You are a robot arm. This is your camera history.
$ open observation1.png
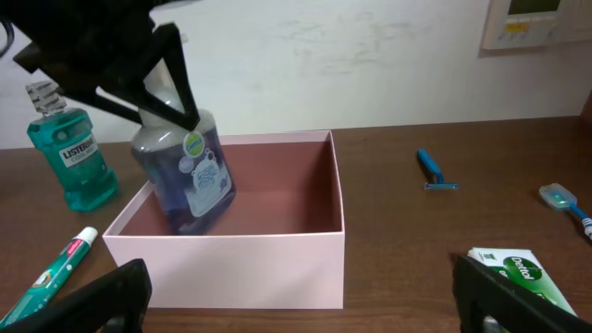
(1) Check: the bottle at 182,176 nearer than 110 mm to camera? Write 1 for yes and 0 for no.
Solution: 0
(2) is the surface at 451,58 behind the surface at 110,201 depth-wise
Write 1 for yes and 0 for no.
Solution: 1
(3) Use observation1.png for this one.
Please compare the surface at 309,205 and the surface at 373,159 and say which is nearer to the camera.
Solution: The surface at 309,205
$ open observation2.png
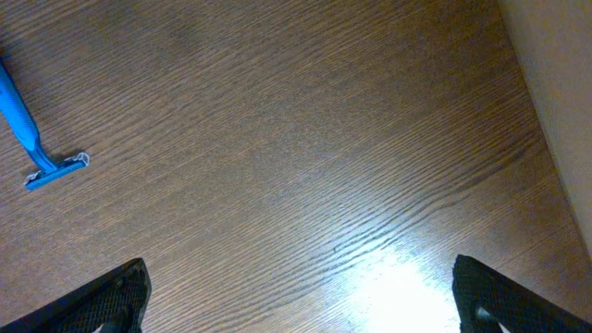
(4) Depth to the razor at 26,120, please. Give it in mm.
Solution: 198 mm
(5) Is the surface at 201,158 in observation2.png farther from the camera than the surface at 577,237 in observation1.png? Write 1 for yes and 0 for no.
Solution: 0
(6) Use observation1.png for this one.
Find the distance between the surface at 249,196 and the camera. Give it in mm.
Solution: 433 mm
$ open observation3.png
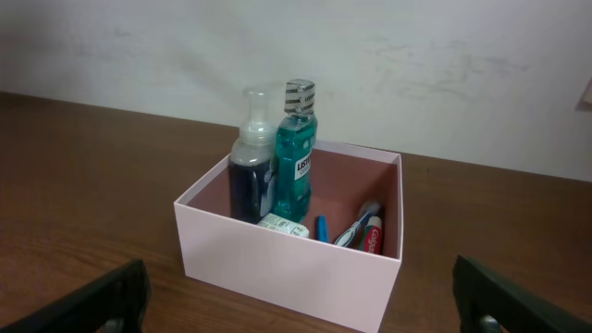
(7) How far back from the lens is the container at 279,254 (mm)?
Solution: 246 mm
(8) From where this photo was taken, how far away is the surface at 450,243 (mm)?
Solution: 375 mm
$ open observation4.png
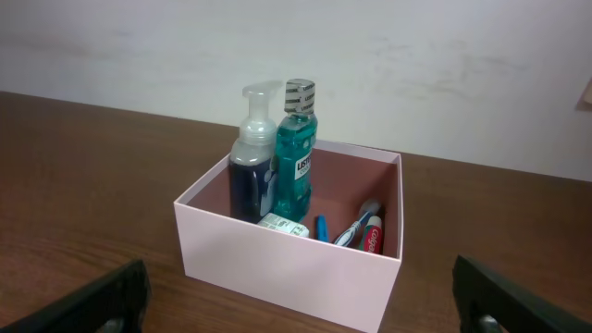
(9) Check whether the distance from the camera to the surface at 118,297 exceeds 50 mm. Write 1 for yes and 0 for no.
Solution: 1
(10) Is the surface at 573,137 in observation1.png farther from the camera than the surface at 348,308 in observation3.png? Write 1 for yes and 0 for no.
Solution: 1
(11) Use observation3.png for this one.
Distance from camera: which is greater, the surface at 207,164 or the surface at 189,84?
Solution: The surface at 189,84
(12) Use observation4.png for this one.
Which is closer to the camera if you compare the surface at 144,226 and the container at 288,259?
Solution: The container at 288,259
